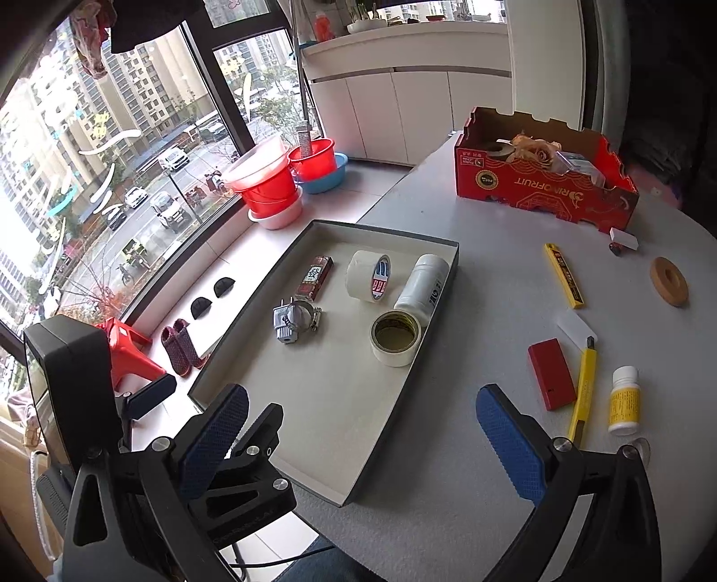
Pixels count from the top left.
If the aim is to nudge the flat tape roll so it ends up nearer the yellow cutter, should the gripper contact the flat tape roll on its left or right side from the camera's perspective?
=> left
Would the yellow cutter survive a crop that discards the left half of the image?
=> yes
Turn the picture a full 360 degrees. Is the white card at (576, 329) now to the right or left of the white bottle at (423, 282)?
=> right
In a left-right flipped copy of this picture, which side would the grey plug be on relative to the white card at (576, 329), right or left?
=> right
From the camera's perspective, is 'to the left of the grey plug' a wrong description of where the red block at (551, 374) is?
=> yes
